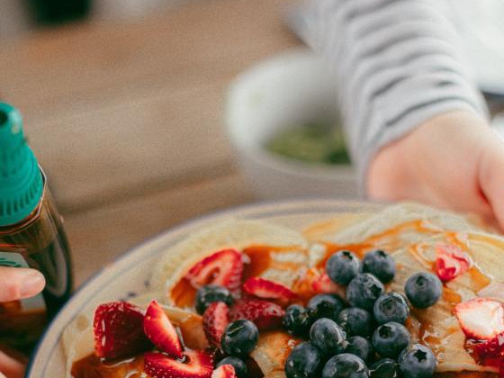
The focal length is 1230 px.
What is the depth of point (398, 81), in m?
0.811
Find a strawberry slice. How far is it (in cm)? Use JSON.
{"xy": [501, 340], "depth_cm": 59.2}
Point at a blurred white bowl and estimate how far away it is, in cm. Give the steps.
Position in the image: (280, 112)
Opposite edges: (271, 57), (301, 196)
Size in the image = sqrt((301 - 271)^2 + (196 - 57)^2) = 142 px
Actual size ≈ 10.6 cm
Distance = focal length * actual size / size in the image = 1230 * 10.6 / 142 = 91.8 cm
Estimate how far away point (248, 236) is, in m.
0.713
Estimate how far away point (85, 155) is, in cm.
94.1
